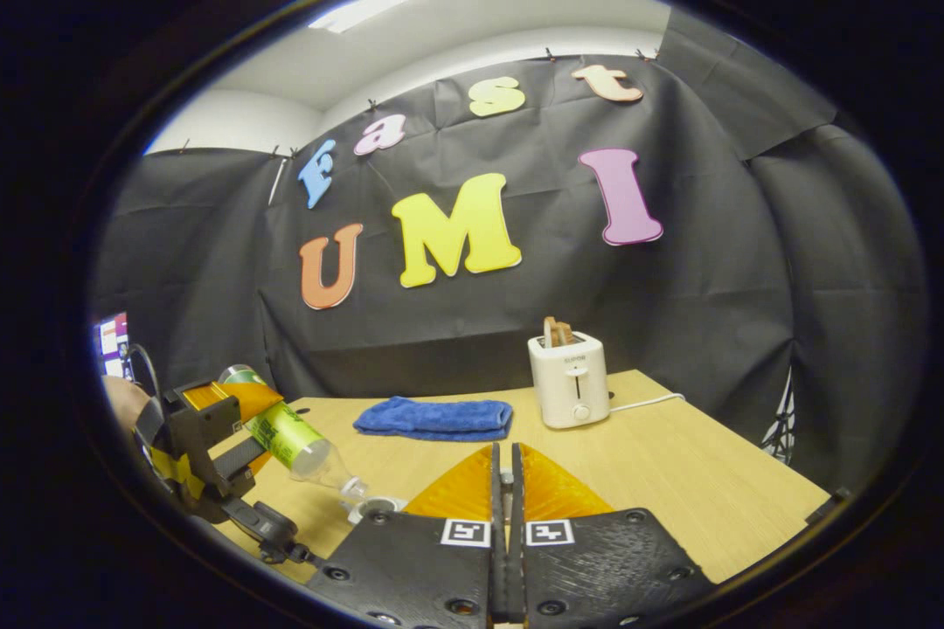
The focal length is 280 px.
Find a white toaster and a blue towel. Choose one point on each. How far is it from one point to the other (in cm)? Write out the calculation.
White toaster: at (570, 365), depth ≈ 43.9 cm
Blue towel: at (422, 420), depth ≈ 49.5 cm
Offset in the image plane ≈ 30.0 cm
Depth offset = 49.5 − 43.9 = 5.6 cm
Distance = √(offset in the image plane² + depth offset²) = √(30.0² + 5.6²) = 30.5 cm
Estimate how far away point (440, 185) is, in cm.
73.0
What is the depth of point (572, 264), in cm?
64.3
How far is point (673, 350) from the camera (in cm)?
62.4
